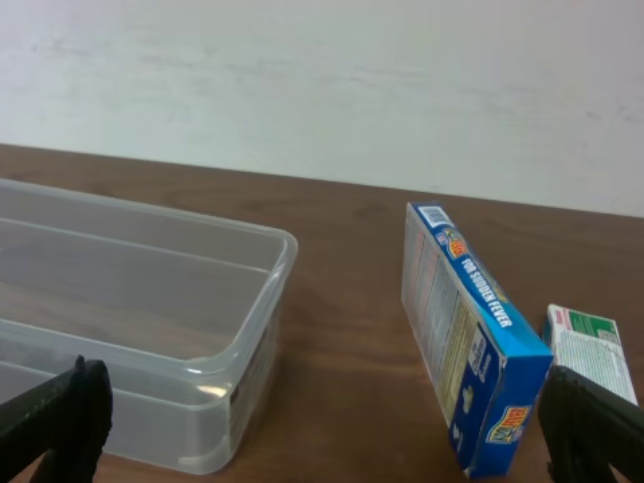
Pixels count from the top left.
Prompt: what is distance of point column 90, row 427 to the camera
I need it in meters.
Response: 0.088 m or so.

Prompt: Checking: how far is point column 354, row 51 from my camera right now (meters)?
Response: It's about 0.514 m away.

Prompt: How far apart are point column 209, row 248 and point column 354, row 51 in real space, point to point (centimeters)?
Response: About 32.7 cm apart.

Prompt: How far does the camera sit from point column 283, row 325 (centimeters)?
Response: About 36.1 cm.

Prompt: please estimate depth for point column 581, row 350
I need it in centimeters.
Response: 31.7 cm from the camera.

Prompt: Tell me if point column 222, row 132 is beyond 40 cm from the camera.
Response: Yes

